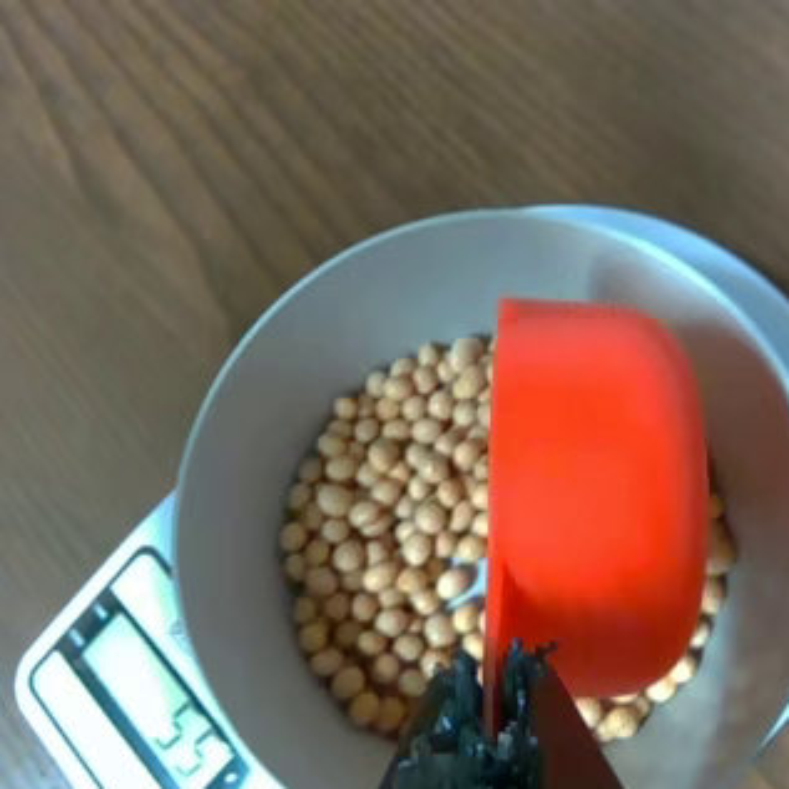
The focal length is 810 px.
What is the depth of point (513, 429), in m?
0.105
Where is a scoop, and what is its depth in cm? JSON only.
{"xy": [596, 424], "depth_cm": 10.6}
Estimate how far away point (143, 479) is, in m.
0.251
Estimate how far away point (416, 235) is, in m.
0.161
